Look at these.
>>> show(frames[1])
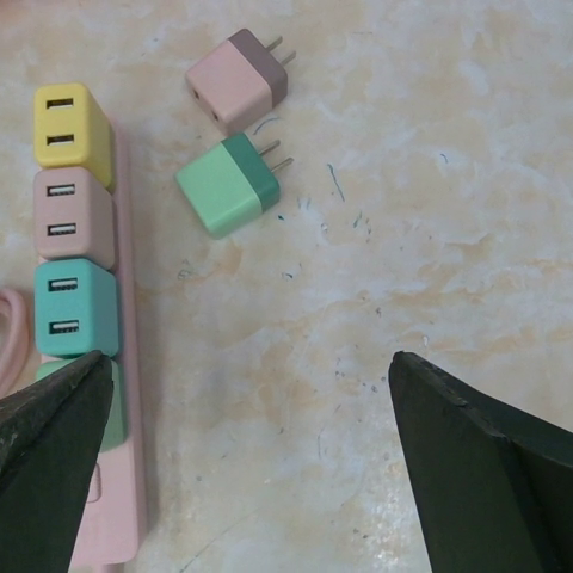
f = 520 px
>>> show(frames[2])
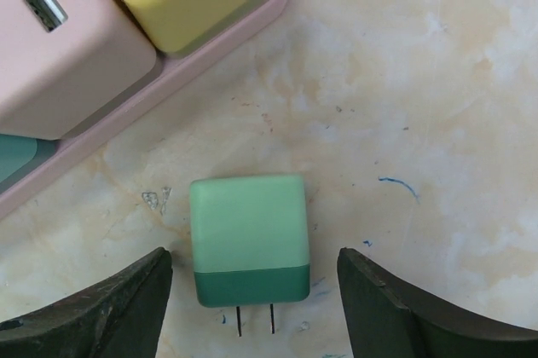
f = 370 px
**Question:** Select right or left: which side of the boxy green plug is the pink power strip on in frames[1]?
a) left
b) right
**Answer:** a) left

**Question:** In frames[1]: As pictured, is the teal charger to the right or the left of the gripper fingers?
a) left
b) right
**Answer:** a) left

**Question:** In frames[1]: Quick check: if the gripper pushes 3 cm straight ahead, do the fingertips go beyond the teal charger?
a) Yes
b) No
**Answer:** b) No

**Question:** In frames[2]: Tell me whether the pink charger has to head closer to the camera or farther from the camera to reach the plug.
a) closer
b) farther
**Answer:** b) farther

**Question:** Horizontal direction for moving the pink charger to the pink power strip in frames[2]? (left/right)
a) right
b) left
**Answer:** a) right

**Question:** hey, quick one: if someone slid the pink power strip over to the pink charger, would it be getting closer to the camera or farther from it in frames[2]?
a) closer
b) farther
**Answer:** a) closer

